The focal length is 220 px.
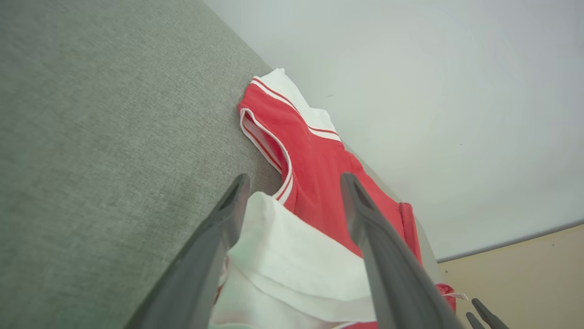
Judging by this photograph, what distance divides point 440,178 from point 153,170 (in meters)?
0.849

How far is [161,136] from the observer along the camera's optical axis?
0.430 ft

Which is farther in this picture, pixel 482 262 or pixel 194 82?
pixel 482 262

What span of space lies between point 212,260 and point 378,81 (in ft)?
1.775

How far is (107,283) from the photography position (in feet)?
0.289

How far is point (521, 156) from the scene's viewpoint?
65.8 cm

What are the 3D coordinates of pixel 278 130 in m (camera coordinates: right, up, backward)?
(-0.013, 0.040, -0.204)

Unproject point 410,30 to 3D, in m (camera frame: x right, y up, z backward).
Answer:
(0.234, 0.285, -0.427)

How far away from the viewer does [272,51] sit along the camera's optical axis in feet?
1.493

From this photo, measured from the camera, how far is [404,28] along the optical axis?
425 millimetres

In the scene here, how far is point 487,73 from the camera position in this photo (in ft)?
1.599

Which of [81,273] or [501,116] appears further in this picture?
[501,116]

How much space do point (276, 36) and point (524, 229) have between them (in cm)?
123.1

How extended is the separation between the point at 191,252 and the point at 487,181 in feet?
3.220

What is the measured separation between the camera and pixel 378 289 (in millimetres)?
65

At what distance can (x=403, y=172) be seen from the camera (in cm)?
72.1

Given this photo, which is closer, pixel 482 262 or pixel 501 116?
pixel 501 116
